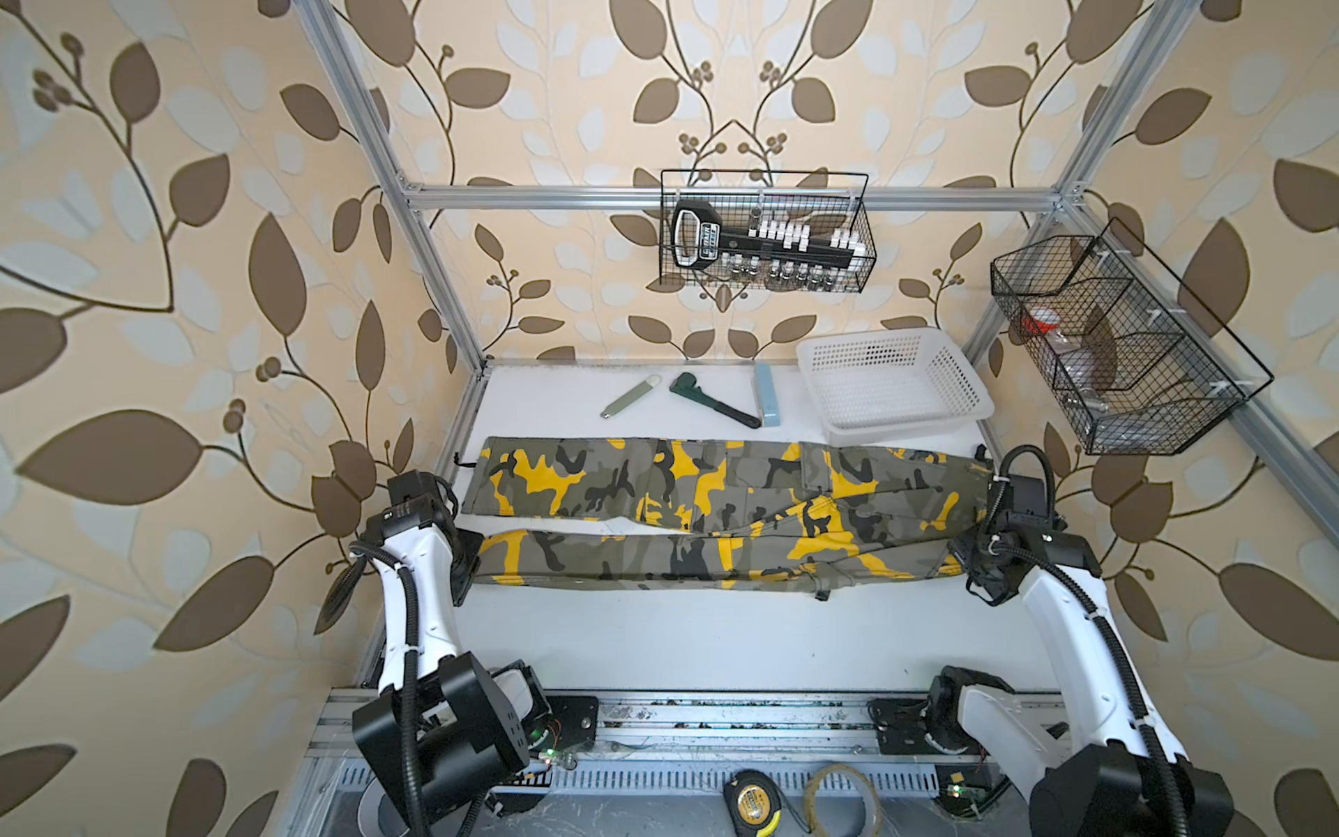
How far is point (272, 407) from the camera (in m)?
0.672
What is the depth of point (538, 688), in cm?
68.7
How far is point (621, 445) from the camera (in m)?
1.086
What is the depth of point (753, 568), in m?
0.899
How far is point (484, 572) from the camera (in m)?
0.851
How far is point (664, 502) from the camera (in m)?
0.993
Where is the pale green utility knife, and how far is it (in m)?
(629, 397), 1.164 m
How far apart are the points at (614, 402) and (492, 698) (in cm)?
78.0
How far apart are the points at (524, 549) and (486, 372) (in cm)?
51.8
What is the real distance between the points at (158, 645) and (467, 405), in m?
0.737
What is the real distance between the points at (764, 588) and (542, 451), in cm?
53.7
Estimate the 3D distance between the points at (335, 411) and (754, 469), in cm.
73.0
